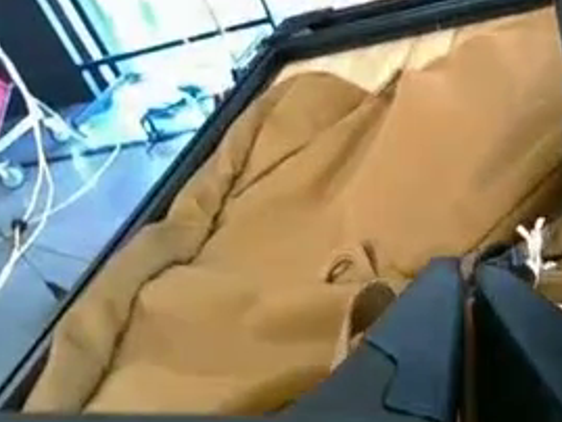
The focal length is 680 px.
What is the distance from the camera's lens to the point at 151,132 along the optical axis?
11.161ft

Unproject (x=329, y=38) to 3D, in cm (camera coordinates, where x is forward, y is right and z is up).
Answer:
(68.6, 5.0, 17.6)

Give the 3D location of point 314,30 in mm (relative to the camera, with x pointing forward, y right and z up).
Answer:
(713, 37, 191)

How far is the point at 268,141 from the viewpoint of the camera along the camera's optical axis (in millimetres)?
386

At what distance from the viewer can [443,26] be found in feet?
2.07

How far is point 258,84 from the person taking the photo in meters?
0.65

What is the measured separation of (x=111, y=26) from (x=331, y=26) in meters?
3.04

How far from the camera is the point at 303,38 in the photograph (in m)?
0.70

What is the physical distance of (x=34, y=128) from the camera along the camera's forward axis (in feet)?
12.18

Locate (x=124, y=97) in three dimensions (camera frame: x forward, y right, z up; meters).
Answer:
(3.712, -0.797, 0.600)

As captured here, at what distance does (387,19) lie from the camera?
0.66m

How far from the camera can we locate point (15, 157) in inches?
143.51

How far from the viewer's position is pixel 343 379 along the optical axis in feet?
0.22
